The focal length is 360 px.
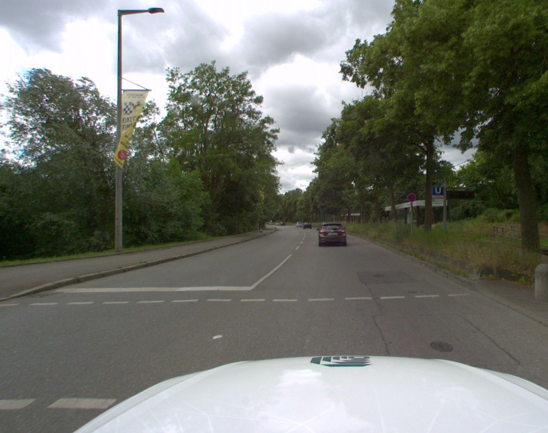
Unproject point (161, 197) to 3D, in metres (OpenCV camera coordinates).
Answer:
(-6.72, -1.19, 24.14)

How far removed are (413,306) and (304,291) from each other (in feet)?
8.57

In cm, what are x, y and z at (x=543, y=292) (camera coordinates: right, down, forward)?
(495, 139, 593)

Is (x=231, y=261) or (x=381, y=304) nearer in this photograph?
(x=381, y=304)

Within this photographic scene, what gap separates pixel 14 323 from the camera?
22.1ft

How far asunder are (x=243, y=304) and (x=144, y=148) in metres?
19.3

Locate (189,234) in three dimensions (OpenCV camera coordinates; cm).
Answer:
(-585, 131, 2780)

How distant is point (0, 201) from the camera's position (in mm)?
22948

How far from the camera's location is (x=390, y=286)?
8.22 metres

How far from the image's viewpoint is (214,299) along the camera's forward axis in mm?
7767

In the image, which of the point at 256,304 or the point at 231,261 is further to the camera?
the point at 231,261

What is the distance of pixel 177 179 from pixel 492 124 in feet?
77.4

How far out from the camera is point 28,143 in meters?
22.4

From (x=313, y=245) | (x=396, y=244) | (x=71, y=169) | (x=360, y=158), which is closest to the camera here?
(x=396, y=244)

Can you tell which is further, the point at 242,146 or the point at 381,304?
the point at 242,146

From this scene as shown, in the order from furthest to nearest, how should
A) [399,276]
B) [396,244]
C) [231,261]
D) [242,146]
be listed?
[242,146] → [396,244] → [231,261] → [399,276]

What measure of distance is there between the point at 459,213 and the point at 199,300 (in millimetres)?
54376

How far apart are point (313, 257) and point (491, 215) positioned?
3556 cm

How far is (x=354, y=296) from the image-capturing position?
24.1ft

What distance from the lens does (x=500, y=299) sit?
6.08m

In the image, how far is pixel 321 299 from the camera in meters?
7.17

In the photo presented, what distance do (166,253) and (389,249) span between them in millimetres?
11307

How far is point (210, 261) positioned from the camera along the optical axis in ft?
53.4
